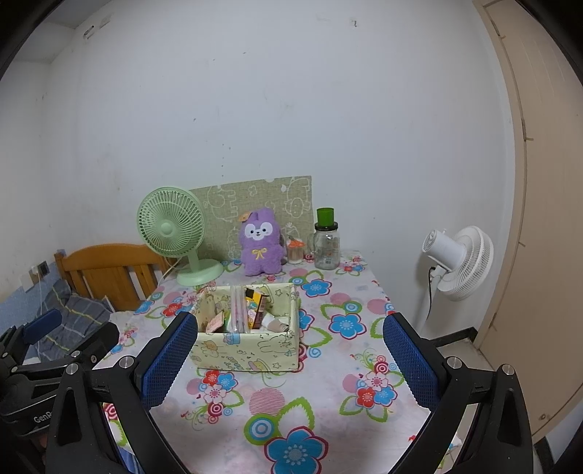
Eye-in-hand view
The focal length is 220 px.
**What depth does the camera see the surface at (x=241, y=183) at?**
738 mm

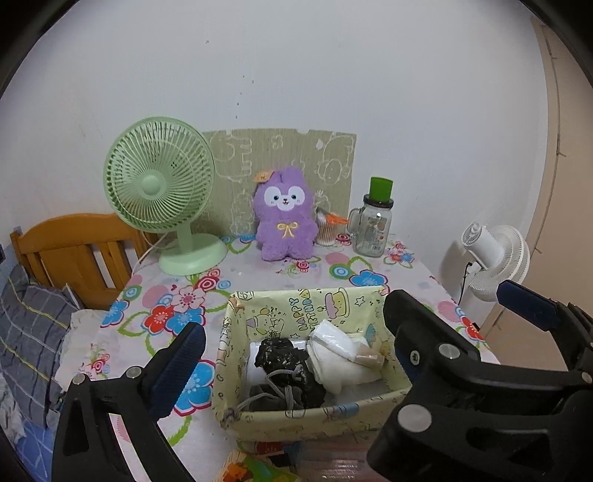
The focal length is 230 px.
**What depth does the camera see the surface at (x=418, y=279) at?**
461 mm

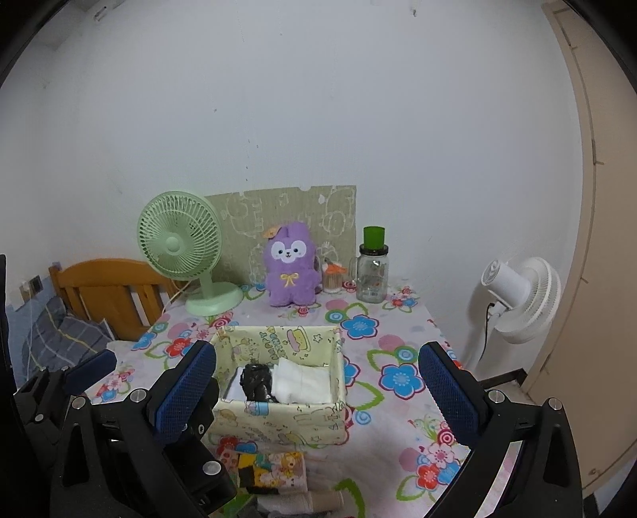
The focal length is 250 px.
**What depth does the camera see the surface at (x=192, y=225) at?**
462 mm

